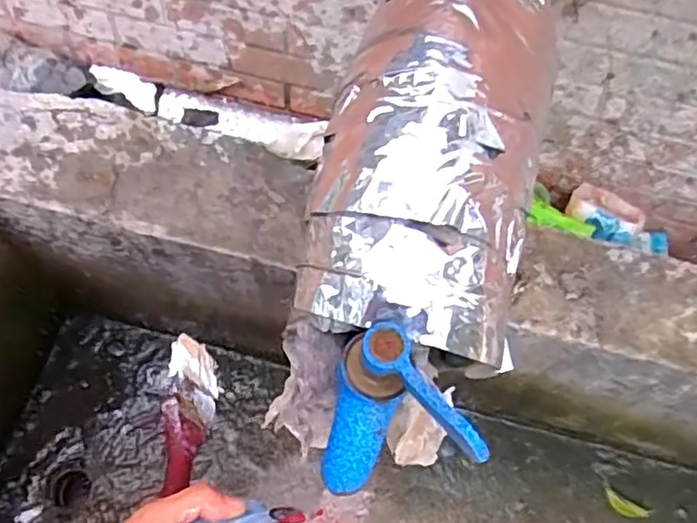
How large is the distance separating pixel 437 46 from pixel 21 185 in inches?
19.00

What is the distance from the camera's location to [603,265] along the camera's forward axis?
0.589m

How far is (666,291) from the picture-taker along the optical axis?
0.582m

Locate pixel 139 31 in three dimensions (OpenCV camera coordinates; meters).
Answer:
(-0.258, -0.285, 0.771)

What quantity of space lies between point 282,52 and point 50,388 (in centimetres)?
52.1

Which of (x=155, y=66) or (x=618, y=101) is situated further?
(x=155, y=66)

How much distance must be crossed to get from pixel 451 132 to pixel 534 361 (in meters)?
0.434

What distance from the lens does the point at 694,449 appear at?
29.11 inches

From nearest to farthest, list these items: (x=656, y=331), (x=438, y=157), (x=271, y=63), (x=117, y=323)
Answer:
(x=438, y=157)
(x=656, y=331)
(x=271, y=63)
(x=117, y=323)

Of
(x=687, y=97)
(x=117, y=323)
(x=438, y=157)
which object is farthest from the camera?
(x=117, y=323)

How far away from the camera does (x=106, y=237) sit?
0.601m

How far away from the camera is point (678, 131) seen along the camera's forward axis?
0.716 metres

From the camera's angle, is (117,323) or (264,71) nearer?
(264,71)

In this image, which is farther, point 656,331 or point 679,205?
point 679,205

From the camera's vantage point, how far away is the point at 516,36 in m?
0.257

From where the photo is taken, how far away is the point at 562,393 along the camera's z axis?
2.230 ft

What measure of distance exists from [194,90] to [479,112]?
0.659 meters

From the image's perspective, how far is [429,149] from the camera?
0.234 meters

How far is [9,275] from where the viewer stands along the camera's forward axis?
2.279ft

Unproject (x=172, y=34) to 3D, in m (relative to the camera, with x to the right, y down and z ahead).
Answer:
(-0.216, -0.279, 0.767)

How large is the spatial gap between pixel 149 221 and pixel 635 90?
1.750ft

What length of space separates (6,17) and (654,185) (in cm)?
86.2

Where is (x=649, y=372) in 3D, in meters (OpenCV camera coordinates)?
(0.277, 0.102, 0.572)
